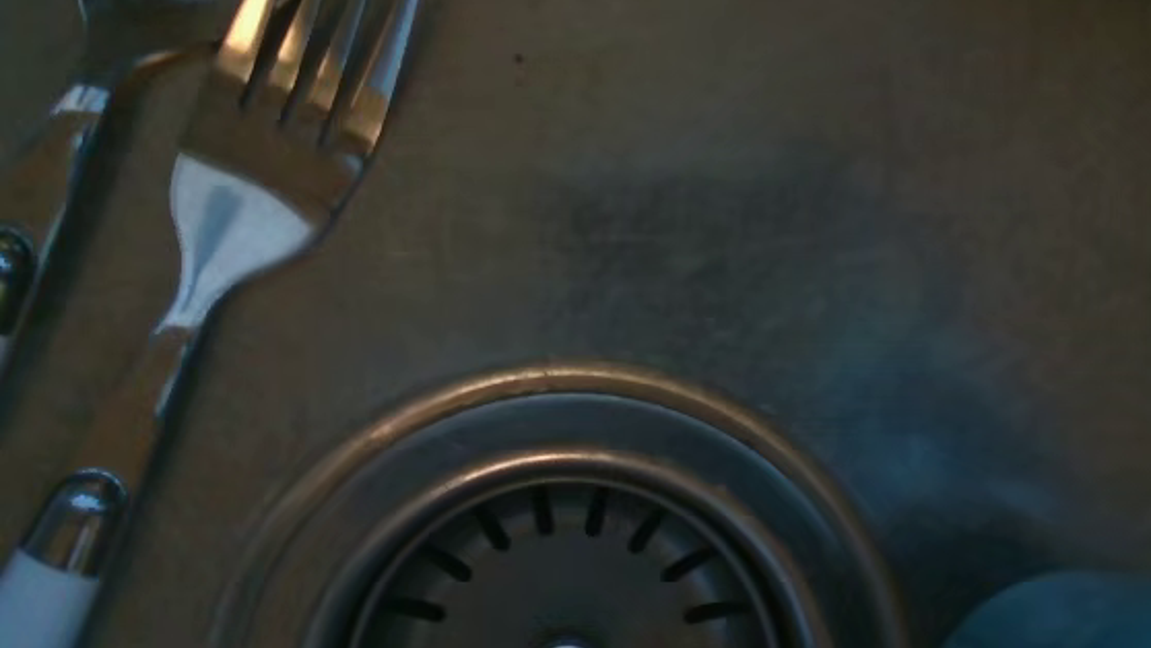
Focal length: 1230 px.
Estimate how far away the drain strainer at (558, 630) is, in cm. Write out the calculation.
Real size ≈ 7.2 cm
Edge pixels: (357, 630), (772, 630)
Size in the image = 772 - 357 = 415 px
Distance from the camera = focal length × real size / size in the image = 1230 × 7.2 / 415 = 21.3 cm
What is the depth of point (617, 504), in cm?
21.8
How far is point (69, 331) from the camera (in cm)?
20.5
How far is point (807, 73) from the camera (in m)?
0.215
